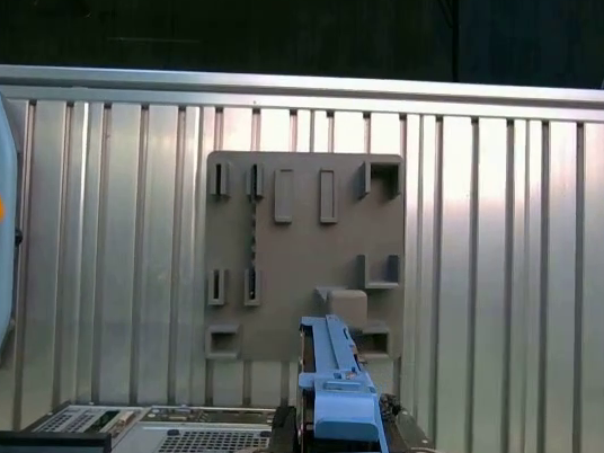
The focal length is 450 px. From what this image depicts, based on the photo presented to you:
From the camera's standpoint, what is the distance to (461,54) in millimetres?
1321

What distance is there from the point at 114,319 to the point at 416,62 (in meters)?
1.15

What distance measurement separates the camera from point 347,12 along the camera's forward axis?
4.314 ft

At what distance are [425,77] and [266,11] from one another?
0.50m

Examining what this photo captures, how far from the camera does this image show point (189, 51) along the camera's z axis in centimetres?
129.6

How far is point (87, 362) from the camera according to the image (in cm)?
45.8

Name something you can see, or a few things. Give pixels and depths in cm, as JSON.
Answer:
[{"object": "grey holder plate", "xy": [304, 252], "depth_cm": 46.4}, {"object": "disk", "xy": [336, 399], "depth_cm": 12.9}]

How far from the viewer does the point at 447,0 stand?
122.0cm

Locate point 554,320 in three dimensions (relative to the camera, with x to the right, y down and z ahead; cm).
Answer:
(27.6, 10.3, 47.7)

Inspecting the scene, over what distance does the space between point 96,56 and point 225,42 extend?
372 mm

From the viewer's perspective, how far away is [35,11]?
1.29 meters

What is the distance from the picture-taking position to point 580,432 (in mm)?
470

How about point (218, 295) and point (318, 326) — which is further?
point (218, 295)

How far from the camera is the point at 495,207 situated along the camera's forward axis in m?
0.48

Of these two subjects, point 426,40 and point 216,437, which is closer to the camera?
point 216,437

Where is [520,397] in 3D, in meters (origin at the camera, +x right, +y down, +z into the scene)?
(0.236, 0.184, 0.470)

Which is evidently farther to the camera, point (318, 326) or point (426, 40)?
point (426, 40)

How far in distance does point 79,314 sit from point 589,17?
1.59 m
